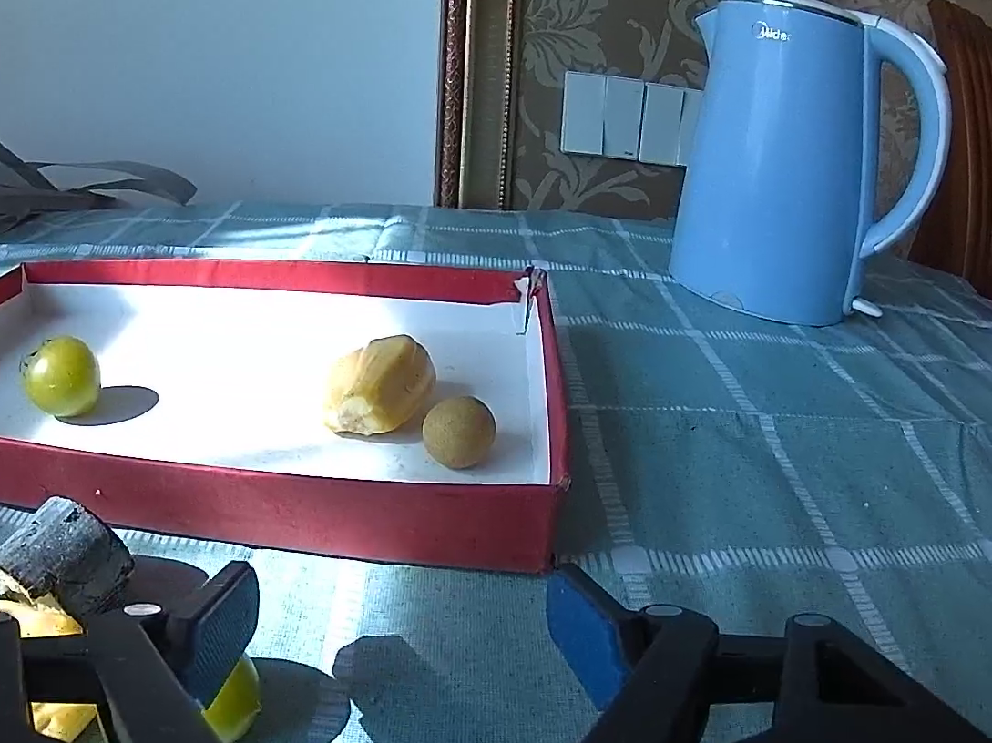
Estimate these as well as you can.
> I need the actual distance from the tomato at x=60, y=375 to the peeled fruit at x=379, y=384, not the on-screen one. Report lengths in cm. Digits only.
13.6
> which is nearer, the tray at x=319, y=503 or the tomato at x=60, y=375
tray
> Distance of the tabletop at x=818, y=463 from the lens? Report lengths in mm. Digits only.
271
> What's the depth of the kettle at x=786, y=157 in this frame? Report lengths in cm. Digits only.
38.9
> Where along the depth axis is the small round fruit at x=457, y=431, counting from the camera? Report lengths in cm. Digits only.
24.7
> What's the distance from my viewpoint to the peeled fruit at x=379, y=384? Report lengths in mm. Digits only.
268
